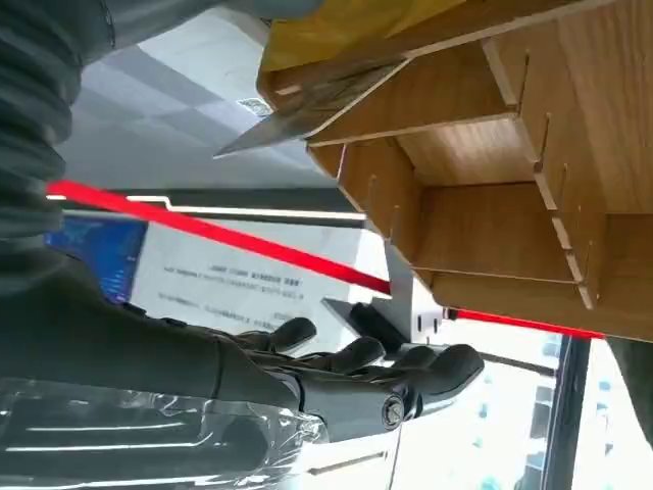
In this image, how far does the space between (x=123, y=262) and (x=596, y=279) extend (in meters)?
5.622

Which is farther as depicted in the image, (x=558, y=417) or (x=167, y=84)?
(x=558, y=417)

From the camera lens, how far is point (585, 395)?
9.490 feet

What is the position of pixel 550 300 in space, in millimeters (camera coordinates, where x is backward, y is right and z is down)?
(-227, 120, 30)

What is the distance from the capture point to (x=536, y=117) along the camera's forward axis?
14.2 centimetres

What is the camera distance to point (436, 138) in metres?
0.228

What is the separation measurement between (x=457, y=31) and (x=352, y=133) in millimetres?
68

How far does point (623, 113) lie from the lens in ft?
0.539

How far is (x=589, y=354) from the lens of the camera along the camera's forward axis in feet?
9.511

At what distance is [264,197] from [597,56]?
3.916 metres

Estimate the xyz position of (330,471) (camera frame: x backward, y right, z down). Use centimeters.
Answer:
(-313.3, 3.0, 161.5)

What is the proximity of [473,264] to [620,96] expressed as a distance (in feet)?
0.345

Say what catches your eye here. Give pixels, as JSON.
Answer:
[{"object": "card", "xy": [310, 108]}]

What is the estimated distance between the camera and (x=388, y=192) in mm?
246

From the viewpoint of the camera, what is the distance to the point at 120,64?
83.71 inches

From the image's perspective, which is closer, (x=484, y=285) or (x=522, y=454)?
(x=484, y=285)

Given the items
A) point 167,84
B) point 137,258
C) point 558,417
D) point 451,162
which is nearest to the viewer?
point 451,162

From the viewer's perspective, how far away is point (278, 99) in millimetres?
187
